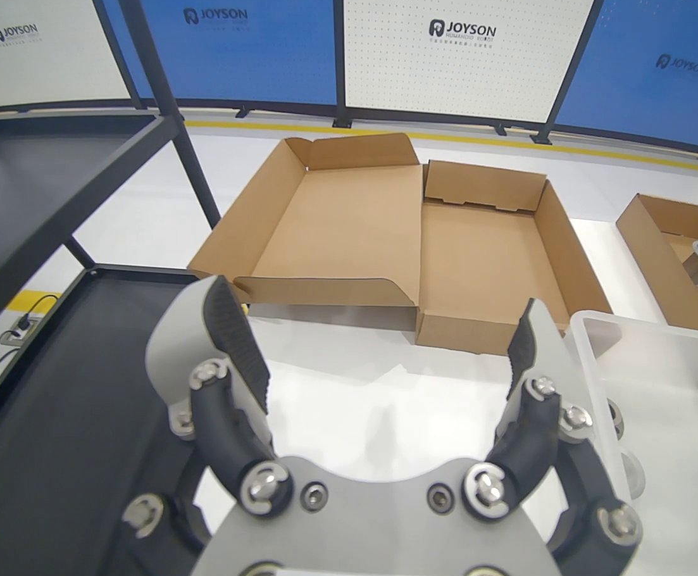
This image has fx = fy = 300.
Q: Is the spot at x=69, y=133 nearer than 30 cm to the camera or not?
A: nope
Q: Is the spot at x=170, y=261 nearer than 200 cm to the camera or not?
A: yep
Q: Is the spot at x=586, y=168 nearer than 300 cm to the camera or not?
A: yep
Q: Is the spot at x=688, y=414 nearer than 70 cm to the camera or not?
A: yep
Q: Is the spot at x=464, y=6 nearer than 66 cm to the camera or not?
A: nope
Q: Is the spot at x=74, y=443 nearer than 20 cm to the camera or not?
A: nope
